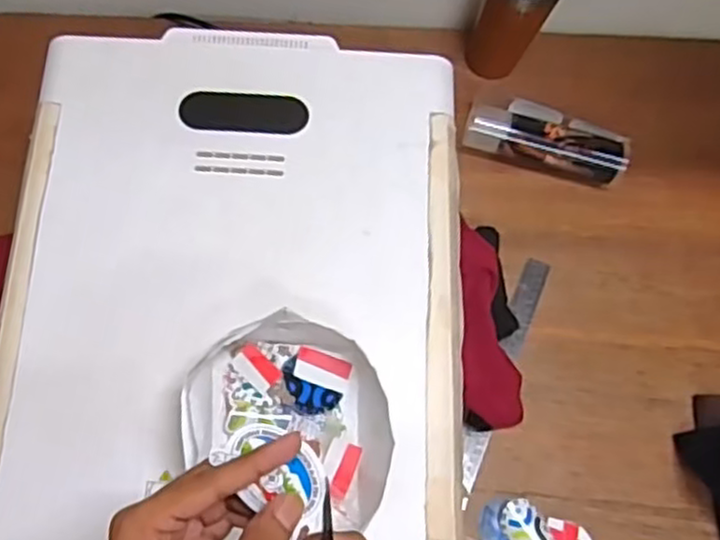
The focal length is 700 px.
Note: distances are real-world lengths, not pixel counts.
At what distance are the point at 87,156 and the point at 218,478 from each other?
412mm

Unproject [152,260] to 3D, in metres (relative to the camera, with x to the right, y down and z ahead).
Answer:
(-0.187, -0.008, 0.607)

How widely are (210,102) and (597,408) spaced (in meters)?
0.523

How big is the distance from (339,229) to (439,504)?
25.0cm

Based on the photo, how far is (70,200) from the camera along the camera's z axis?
0.611 m

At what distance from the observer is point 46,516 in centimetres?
51.7

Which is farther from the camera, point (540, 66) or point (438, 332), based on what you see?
point (540, 66)

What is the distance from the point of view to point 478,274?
0.778 metres

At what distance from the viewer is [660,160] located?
0.924 m

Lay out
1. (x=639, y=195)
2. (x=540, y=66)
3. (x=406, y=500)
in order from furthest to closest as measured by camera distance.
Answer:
(x=540, y=66)
(x=639, y=195)
(x=406, y=500)

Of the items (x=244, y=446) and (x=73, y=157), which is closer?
(x=244, y=446)

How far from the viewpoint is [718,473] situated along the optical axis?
778 mm

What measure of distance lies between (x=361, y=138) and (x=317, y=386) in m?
0.241

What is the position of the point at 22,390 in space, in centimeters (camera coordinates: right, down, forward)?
(-28.4, 10.1, 54.7)

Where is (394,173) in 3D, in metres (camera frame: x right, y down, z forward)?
(0.027, -0.086, 0.665)

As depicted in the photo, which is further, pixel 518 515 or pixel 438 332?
pixel 518 515

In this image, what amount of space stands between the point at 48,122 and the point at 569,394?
2.010ft

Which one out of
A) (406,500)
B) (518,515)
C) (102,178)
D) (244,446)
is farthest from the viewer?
(518,515)

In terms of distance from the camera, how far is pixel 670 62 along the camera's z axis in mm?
1003

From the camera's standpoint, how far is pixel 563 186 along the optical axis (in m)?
0.909

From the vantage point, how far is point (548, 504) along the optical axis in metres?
0.757

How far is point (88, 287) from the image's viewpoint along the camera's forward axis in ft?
1.923

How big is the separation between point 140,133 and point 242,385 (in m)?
0.264
